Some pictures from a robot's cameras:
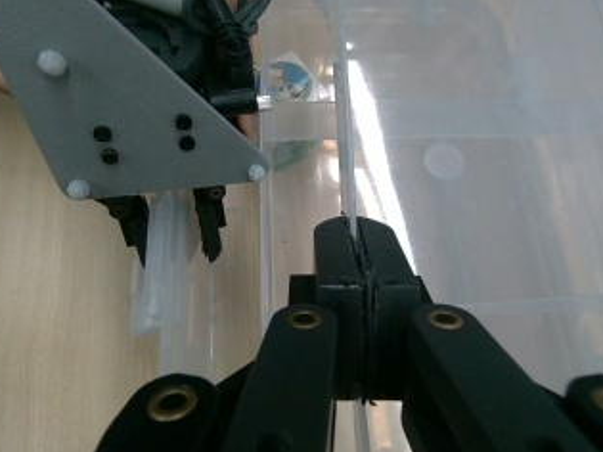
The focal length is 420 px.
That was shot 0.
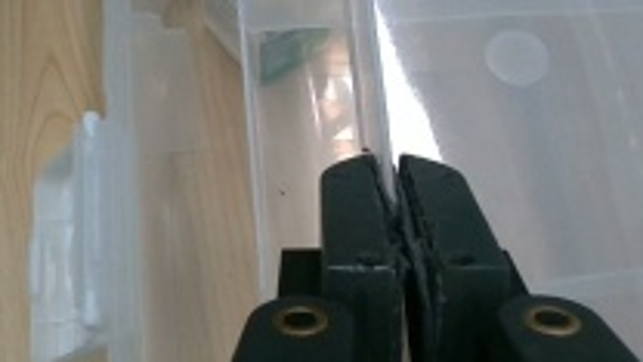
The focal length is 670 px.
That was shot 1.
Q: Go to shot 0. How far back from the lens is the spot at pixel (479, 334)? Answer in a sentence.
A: Relative to the camera, the spot at pixel (479, 334) sits at a depth of 7 centimeters.
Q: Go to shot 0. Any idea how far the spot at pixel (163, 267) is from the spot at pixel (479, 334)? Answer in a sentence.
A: distance from the spot at pixel (163, 267) to the spot at pixel (479, 334) is roughly 17 centimeters
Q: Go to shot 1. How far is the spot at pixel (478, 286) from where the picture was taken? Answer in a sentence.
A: The camera sees the spot at pixel (478, 286) at a depth of 8 centimeters.
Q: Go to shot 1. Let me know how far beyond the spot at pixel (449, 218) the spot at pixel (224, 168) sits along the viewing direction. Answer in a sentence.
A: The spot at pixel (224, 168) sits deeper in the scene than the spot at pixel (449, 218), by 20 centimeters.
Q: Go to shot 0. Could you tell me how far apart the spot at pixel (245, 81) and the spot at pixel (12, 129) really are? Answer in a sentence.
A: Measured point to point, the spot at pixel (245, 81) and the spot at pixel (12, 129) are 26 centimeters apart.
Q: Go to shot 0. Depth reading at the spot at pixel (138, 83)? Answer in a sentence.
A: Along the camera's viewing axis, the spot at pixel (138, 83) is 11 centimeters out.
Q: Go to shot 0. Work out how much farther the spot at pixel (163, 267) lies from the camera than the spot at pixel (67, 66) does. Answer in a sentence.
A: Taking the spot at pixel (67, 66) as the reference, the spot at pixel (163, 267) is farther away by 10 centimeters.
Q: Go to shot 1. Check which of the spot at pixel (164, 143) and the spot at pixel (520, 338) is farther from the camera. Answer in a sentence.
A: Between the spot at pixel (164, 143) and the spot at pixel (520, 338), the more distant from the lens is the spot at pixel (164, 143).
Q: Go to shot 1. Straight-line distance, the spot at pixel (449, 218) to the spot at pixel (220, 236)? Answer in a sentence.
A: Measured point to point, the spot at pixel (449, 218) and the spot at pixel (220, 236) are 20 centimeters apart.
